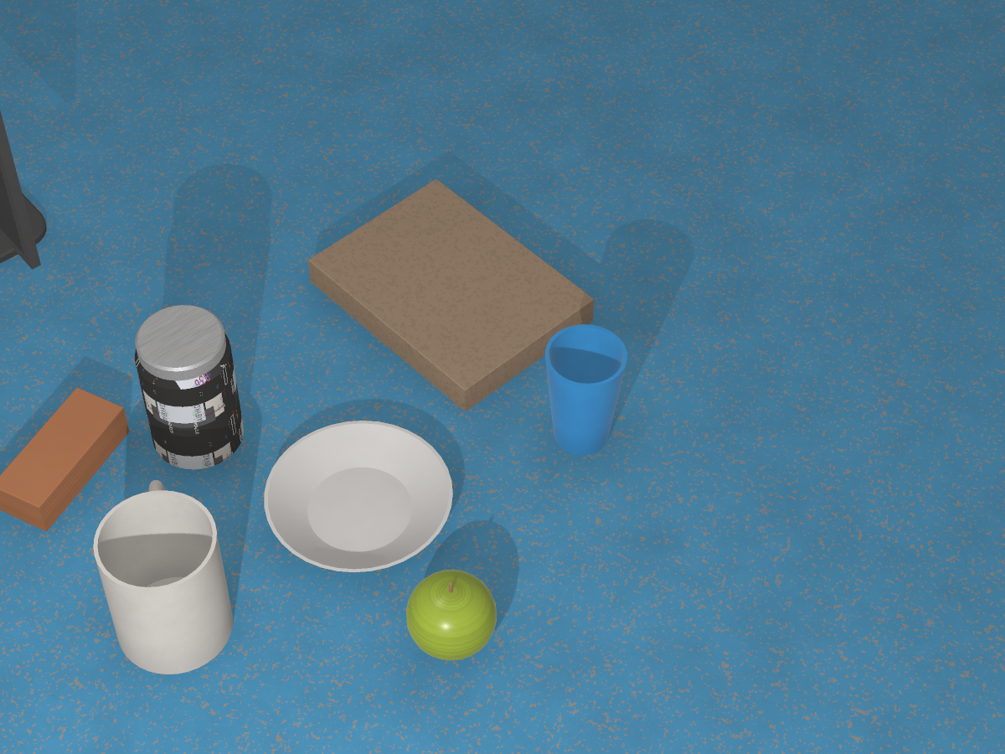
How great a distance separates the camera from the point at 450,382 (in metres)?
1.546

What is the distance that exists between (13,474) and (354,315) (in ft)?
1.069

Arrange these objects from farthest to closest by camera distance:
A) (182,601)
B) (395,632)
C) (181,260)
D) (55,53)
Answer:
(55,53) → (181,260) → (395,632) → (182,601)

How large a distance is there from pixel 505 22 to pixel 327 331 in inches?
17.69

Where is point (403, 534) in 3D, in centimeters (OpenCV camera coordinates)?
(-7.9, 12.5, 146.7)

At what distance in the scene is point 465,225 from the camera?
1657 mm

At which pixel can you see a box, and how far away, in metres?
[450,292], 1.604 metres

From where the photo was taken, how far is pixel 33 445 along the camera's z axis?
1.487 meters

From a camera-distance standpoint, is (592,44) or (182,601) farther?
(592,44)

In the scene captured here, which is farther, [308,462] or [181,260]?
[181,260]

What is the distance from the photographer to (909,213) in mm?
1713

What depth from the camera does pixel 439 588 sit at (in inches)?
53.84

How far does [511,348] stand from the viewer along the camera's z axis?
1.563 m

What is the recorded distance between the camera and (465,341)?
5.143 ft

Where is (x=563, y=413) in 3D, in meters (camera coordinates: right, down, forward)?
(0.049, 0.029, 1.486)

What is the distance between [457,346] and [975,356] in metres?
0.447

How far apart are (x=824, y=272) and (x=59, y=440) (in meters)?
0.683

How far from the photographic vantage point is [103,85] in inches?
71.66
